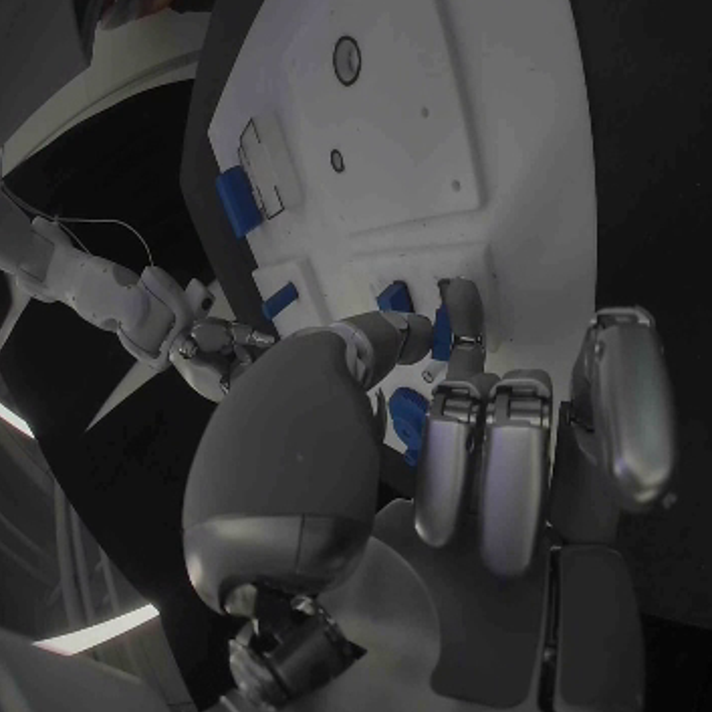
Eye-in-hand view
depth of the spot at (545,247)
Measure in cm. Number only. 10.0
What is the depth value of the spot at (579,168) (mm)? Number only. 73
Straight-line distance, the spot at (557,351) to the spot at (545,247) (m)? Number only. 0.048
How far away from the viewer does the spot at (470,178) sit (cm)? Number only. 10.4
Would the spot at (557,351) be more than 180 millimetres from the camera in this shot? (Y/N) N.
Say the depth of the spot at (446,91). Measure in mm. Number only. 91
